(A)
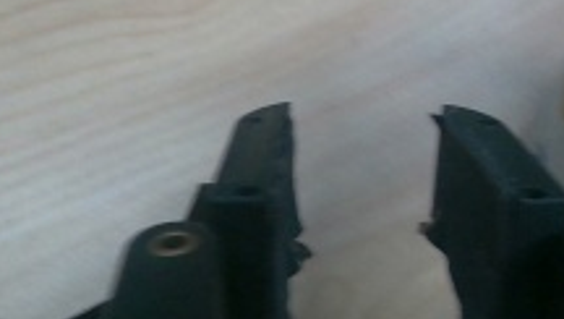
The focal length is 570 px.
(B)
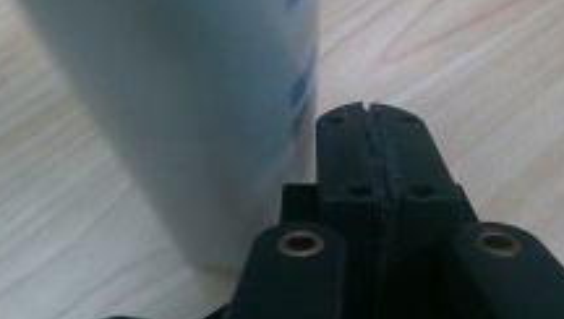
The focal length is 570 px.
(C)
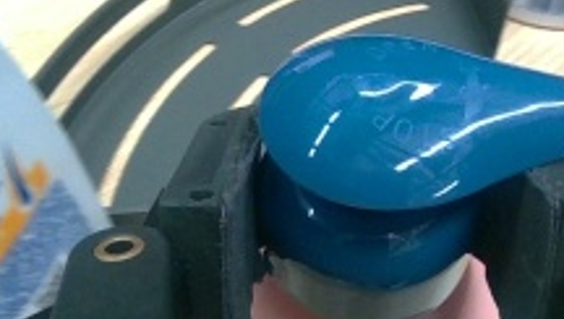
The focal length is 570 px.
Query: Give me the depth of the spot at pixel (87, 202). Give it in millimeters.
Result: 163 mm.
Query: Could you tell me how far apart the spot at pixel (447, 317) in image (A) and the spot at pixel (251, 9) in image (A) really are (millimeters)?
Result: 104 mm.
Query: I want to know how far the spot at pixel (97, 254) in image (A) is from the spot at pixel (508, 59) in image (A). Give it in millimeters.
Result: 124 mm.
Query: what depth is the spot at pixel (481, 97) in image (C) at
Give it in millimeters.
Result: 79 mm.
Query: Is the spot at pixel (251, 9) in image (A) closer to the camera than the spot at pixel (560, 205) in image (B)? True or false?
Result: False.
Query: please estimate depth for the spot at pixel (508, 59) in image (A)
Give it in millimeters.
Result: 162 mm.
